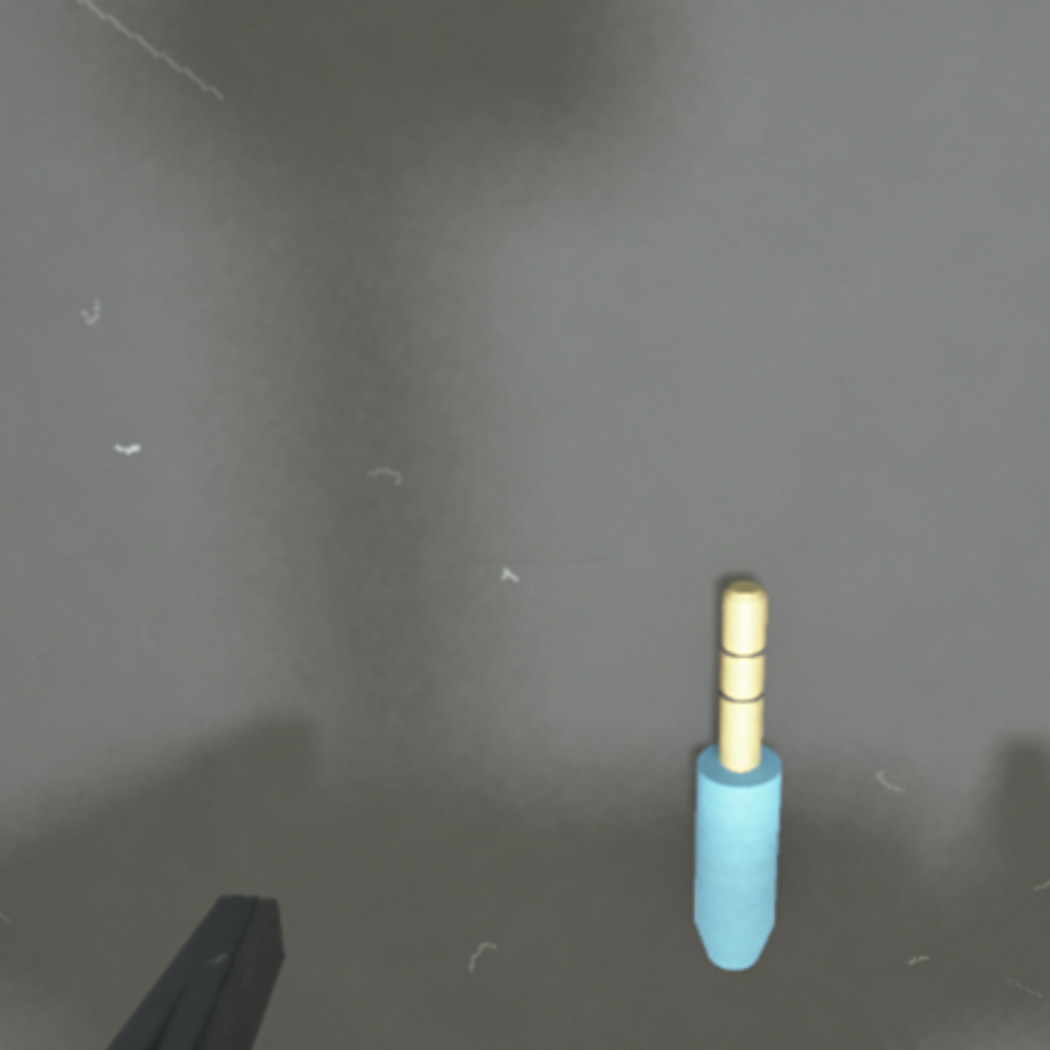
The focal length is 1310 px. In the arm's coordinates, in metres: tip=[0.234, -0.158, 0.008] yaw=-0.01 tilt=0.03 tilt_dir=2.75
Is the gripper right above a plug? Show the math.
Plug: at (739, 796)
Spot straight below the gripper: (710, 677)
Gap right in the picture ~ 0.004 m
Gap up in the picture ~ -0.013 m
Picture right, in the arm's axes = (cos(yaw), sin(yaw)) = (cos(-0.01), sin(-0.01)) = (1.000, -0.010)
Picture up, in the arm's axes = (-sin(yaw), cos(yaw)) = (0.010, 1.000)
Move = gap right * picture right + gap up * picture up = 0.004 * (1.000, -0.010) + (-0.013) * (0.010, 1.000) = (0.004, -0.013) m
Goal = tip + move = (0.234, -0.158) + (0.004, -0.013) = (0.238, -0.171) m
Length of the move = sqrt(0.004**2 + (-0.013)**2) = 0.014 m
Lined up (within 0.02 m)? 0.014 < 0.02, so yes
